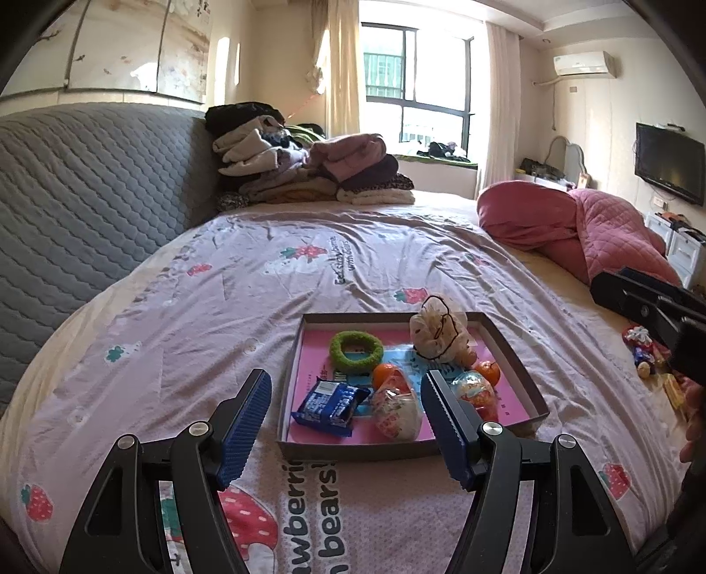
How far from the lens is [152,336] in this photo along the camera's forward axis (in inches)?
14.62

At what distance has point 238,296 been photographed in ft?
1.631

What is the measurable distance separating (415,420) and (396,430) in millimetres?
20

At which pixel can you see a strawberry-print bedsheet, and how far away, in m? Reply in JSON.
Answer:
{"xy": [274, 283], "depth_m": 0.541}

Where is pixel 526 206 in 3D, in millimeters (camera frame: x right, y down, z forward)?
(610, -330, 748)

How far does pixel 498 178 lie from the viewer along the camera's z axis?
245.4cm

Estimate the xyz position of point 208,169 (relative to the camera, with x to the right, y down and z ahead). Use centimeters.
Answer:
(-68.1, -64.7, 108.7)

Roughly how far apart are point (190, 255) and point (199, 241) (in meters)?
0.098

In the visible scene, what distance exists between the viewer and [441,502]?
0.192 meters

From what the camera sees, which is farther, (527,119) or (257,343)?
(527,119)

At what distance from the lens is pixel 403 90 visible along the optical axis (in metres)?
2.645

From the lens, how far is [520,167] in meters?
2.485

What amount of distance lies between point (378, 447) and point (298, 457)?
0.262 ft

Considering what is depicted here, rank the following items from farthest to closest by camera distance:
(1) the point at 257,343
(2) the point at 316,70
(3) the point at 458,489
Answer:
(2) the point at 316,70 > (1) the point at 257,343 > (3) the point at 458,489

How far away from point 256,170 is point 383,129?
2.514 m

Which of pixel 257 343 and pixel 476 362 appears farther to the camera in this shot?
pixel 257 343

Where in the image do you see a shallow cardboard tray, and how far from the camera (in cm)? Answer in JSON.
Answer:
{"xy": [508, 353], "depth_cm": 34.4}

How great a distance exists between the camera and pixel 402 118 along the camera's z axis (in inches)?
112.40

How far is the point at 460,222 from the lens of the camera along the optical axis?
91.3cm
